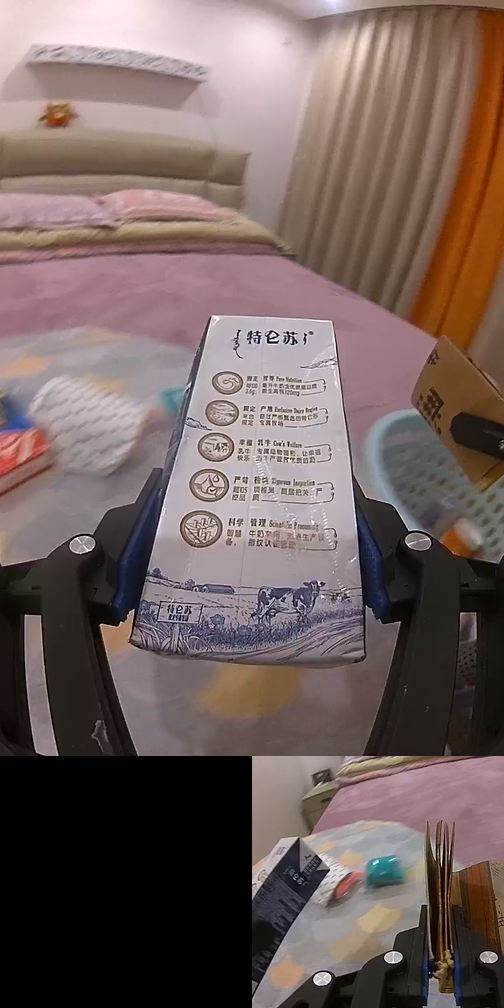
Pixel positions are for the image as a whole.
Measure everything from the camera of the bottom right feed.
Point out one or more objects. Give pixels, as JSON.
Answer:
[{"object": "brown folded paper package", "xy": [441, 884]}]

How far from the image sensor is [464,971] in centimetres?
7.2

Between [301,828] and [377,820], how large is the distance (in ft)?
4.811

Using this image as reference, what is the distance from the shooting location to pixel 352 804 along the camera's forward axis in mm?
1158

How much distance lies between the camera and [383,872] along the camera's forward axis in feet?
1.009

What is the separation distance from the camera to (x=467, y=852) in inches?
23.13

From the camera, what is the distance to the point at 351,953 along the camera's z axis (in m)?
0.255

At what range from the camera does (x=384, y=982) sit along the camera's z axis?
0.231ft

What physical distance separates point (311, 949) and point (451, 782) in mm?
1039

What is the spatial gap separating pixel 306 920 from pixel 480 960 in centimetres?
28.8

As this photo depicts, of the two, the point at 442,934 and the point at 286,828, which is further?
the point at 286,828

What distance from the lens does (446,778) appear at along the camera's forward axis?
1.087 meters

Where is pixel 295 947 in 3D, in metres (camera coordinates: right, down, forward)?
(-0.116, 0.089, 0.292)

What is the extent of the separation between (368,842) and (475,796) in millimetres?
646

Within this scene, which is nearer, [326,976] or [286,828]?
[326,976]

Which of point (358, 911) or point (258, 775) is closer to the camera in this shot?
point (358, 911)

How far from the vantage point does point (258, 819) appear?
1519mm

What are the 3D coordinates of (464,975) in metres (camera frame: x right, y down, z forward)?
(0.028, 0.033, 0.070)
